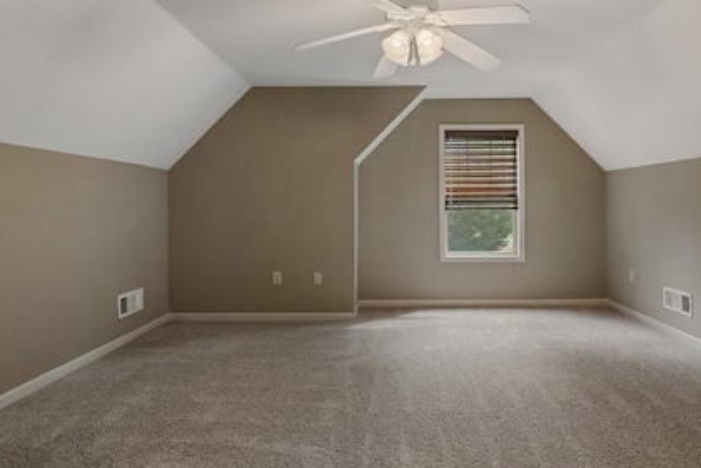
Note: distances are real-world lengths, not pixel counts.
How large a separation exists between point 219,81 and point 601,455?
13.0 feet

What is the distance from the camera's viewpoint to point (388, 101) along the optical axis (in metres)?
4.91

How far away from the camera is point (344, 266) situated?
5155 millimetres

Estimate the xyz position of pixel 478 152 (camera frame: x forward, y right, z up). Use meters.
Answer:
(5.69, 1.51, 0.96)

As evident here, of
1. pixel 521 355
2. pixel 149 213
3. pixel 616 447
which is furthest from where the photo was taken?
pixel 149 213

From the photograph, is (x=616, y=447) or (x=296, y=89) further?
(x=296, y=89)

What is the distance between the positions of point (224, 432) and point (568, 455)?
68.2 inches

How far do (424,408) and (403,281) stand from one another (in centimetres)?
283

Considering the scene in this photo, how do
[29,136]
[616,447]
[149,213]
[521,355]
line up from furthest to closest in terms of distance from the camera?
[149,213] > [521,355] > [29,136] > [616,447]

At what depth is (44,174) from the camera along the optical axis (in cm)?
347

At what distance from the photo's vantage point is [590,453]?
2.35 metres

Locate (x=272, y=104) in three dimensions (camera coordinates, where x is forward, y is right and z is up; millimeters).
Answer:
(5069, -773, 1324)

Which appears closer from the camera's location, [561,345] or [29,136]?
[29,136]

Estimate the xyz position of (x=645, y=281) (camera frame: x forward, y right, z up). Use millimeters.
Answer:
(4703, 2895, -463)

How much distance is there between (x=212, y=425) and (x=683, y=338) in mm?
3759

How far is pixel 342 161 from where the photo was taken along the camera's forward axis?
507 cm

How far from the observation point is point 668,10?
278cm

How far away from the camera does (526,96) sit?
5.42 meters

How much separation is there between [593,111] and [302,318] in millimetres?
3514

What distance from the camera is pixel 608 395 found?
3023mm

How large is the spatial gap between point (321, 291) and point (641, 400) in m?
3.07

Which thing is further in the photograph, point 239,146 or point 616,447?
point 239,146

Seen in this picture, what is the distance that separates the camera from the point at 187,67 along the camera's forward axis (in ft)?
12.8
